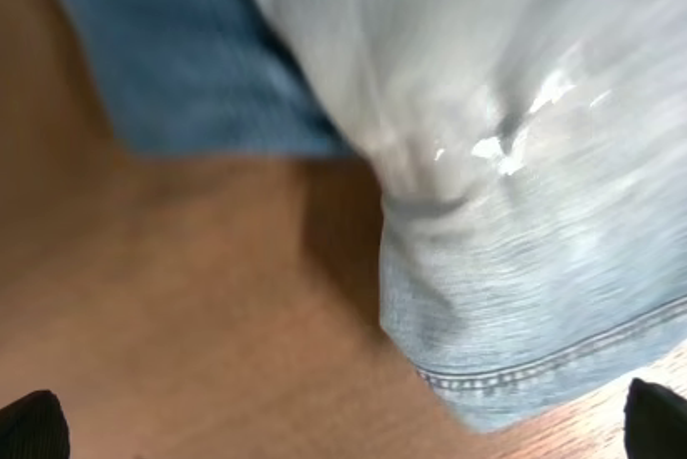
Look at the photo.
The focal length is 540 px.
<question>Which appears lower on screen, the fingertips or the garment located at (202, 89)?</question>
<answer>The fingertips</answer>
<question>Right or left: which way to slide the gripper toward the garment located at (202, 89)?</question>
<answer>Left</answer>
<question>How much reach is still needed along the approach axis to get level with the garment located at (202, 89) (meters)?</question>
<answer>About 0.135m</answer>
